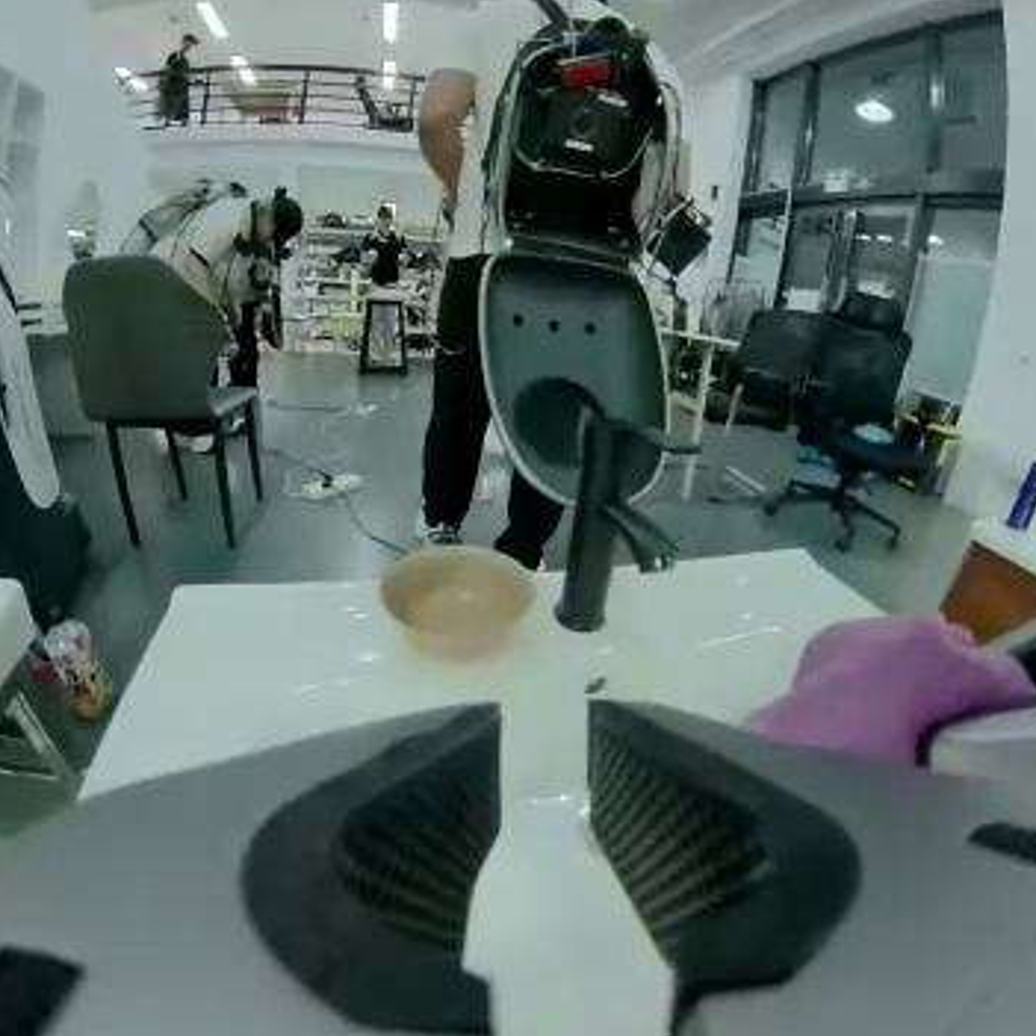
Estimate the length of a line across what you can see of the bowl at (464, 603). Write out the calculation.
Actual size ≈ 10.3 cm
Edge pixels: (399, 563), (515, 635)
Apparent size = √((515 − 399)² + (635 − 563)²) = 137 px
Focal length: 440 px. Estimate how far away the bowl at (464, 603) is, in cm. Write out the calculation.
Distance from the camera = focal length × actual size / apparent size = 440 × 10.3 / 137 = 33.1 cm
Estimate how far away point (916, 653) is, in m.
0.111
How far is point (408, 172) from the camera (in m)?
3.915
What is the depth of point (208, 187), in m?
1.345
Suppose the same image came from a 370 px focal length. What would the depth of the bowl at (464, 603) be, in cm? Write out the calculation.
Distance from the camera = focal length × actual size / apparent size = 370 × 10.3 / 137 = 27.8 cm
